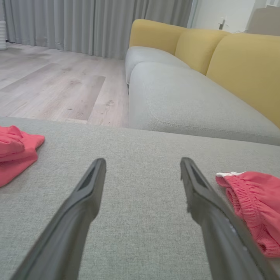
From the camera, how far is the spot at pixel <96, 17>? I'd estimate 320.2cm.
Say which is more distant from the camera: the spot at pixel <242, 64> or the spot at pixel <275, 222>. The spot at pixel <242, 64>.
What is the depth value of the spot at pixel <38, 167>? Approximately 28.4cm.
